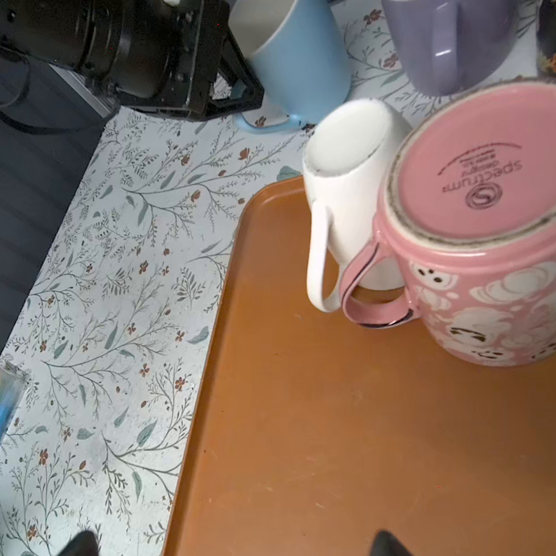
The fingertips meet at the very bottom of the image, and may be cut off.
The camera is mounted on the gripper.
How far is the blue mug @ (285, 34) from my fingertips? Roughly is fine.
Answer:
It measures 0.33 m.
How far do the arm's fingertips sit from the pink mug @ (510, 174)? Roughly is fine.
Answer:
That's about 0.16 m.
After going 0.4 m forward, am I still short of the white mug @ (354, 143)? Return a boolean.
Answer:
False
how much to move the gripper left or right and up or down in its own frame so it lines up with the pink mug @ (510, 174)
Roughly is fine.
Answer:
Aligning the claw with the pink mug @ (510, 174) in gripper coordinates takes 0.11 m right and 0.07 m up.
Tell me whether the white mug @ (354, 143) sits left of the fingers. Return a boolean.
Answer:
False
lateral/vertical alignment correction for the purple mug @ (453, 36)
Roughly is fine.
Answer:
Just 0.14 m right and 0.14 m up.
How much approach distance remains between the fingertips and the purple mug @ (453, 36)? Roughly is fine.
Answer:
0.24 m from the fingertips.
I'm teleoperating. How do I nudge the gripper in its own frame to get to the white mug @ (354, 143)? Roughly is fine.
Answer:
Shift 0.07 m right, 0.08 m up and 0.18 m forward.
